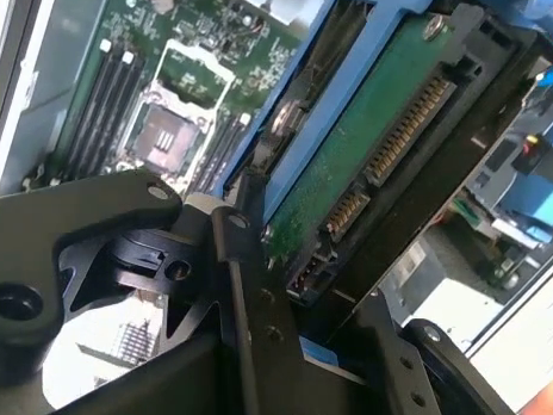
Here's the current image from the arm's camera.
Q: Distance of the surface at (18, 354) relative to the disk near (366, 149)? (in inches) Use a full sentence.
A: Going straight from the disk near (366, 149) to the surface at (18, 354) covers 3.1 in.
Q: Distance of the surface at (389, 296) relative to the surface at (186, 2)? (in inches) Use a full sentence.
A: Going straight from the surface at (186, 2) to the surface at (389, 296) covers 12.7 in.
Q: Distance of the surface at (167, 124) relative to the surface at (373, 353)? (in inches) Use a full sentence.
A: Going straight from the surface at (373, 353) to the surface at (167, 124) covers 16.0 in.
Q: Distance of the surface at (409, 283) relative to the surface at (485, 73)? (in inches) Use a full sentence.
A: Going straight from the surface at (485, 73) to the surface at (409, 283) covers 13.6 in.
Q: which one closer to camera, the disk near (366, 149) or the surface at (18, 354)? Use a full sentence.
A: Of the disk near (366, 149) and the surface at (18, 354), the lower depth value goes to the surface at (18, 354).
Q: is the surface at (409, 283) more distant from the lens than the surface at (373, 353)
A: yes
